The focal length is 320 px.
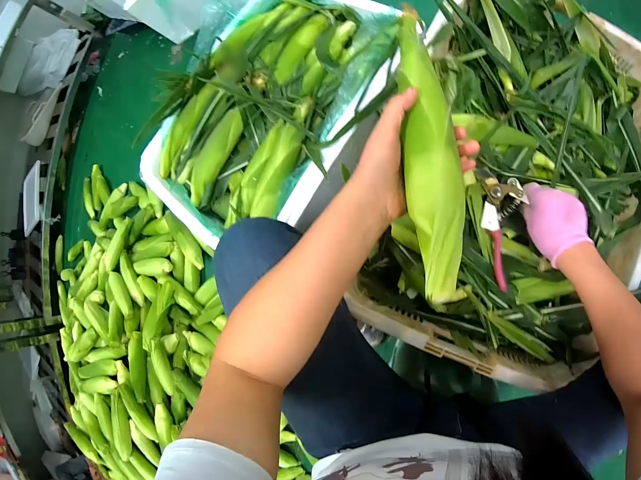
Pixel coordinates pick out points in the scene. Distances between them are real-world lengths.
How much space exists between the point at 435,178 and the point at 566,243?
8.03 inches

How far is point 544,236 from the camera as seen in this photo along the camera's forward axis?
323 mm

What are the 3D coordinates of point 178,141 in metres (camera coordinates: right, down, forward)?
(-0.343, -0.222, 0.666)

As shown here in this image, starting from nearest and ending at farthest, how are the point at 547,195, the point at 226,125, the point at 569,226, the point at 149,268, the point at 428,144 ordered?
1. the point at 428,144
2. the point at 569,226
3. the point at 547,195
4. the point at 226,125
5. the point at 149,268

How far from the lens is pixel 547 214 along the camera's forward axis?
32.3cm

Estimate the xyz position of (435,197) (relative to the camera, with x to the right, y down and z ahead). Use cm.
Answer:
(10.2, -3.8, 26.7)

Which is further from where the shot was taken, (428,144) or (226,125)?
(226,125)

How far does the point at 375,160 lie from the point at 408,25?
174mm

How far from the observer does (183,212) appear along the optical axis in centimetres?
63.8

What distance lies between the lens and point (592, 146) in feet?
1.245

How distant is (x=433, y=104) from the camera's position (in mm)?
272

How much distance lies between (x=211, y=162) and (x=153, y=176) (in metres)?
0.182

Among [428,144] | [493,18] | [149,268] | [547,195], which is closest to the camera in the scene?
[428,144]

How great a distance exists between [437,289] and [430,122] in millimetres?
157

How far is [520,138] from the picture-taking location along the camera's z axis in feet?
1.393

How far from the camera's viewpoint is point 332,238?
291 mm

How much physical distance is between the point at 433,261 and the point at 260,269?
0.187 metres

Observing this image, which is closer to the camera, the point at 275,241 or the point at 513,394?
the point at 275,241

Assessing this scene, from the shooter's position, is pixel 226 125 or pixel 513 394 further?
pixel 226 125

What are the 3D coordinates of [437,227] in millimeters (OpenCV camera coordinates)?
(104, -11, 269)

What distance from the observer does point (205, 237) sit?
1.973ft

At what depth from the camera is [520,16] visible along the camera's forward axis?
365 mm

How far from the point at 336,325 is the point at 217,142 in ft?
1.465
